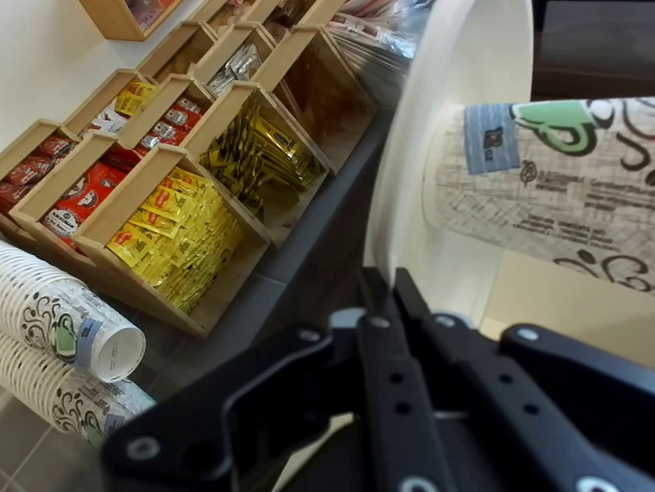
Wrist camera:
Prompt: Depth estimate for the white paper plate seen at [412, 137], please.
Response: 15.4 cm.

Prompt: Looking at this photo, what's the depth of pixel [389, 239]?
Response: 15.7 cm.

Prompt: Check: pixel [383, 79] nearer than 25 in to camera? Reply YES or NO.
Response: NO.

